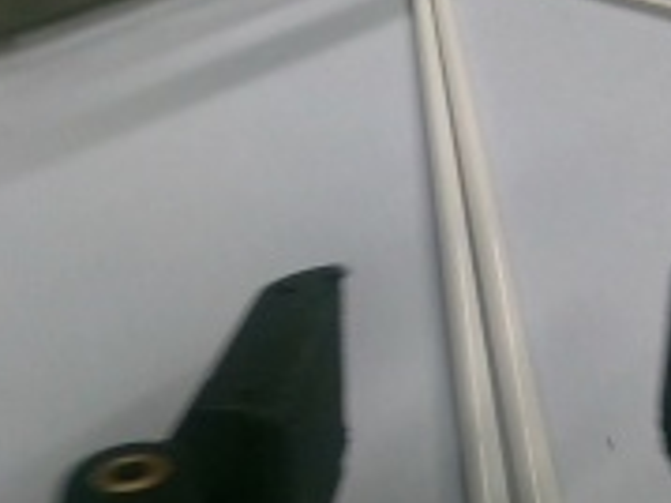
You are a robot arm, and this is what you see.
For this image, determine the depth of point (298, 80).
Roughly 18.5 centimetres from the viewpoint.
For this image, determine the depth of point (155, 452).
Roughly 7.1 centimetres from the viewpoint.
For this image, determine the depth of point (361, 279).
Roughly 15.7 centimetres from the viewpoint.
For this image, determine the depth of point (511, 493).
Roughly 13.4 centimetres from the viewpoint.
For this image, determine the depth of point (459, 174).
Roughly 17.2 centimetres from the viewpoint.
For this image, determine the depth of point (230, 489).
Roughly 7.2 centimetres from the viewpoint.
